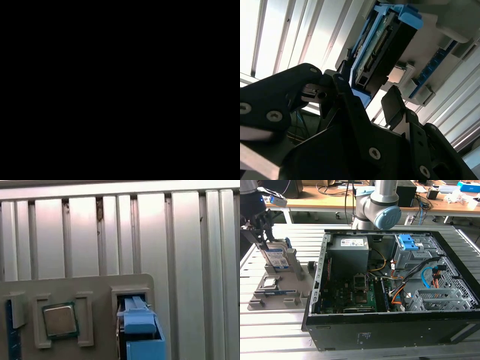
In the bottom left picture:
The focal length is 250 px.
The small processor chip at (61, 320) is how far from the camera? 27.4 cm
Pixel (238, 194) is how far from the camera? 30.0 cm
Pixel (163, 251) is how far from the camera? 29.5 cm
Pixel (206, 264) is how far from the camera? 29.7 cm
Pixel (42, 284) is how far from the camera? 28.8 cm
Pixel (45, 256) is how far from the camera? 29.6 cm
